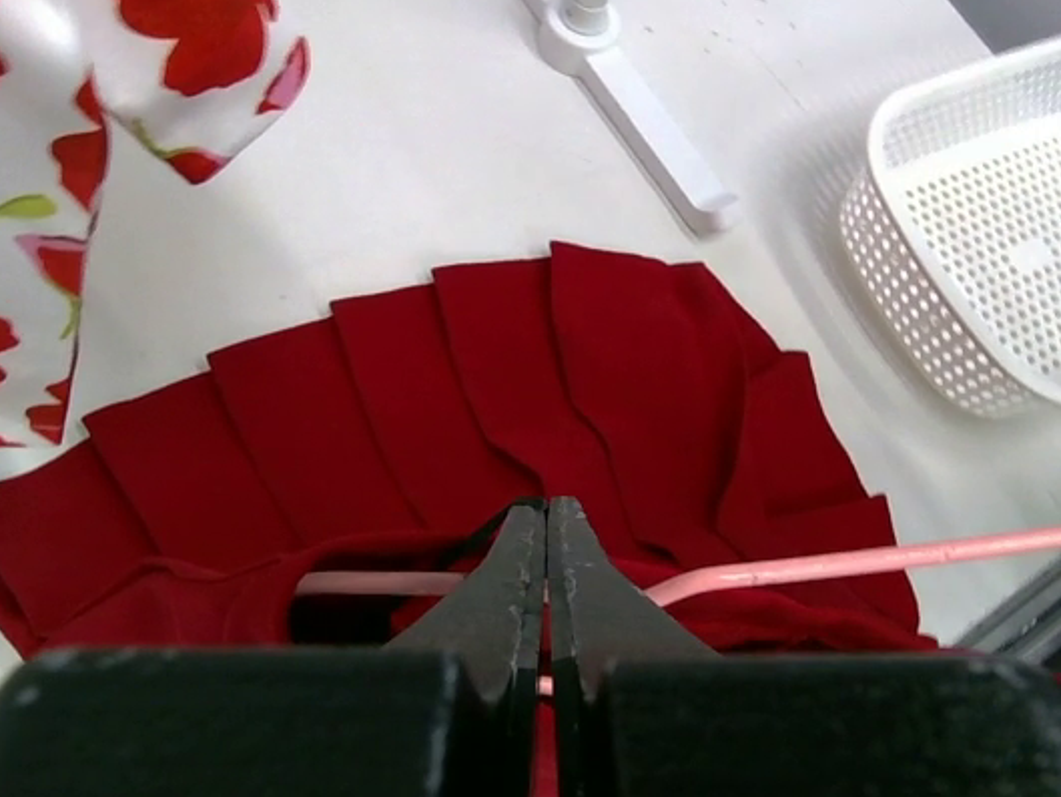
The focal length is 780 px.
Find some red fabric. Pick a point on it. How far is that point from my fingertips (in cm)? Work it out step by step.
Where the fingertips would meet: at (547, 500), depth ≈ 14.9 cm
Red fabric: at (285, 386), depth ≈ 43.3 cm
Forward = object depth - fingertip depth = 43.3 - 14.9 = 28.4 cm
Right of the fingertips ≈ -14.9 cm
Down from the fingertips ≈ -2.9 cm
Straight-line distance = √(forward² + right² + down²) = √(28.4² + (-14.9)² + (-2.9)²) = 32.2 cm
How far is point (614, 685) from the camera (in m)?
0.04
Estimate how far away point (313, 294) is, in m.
0.46
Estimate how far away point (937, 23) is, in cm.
66.4
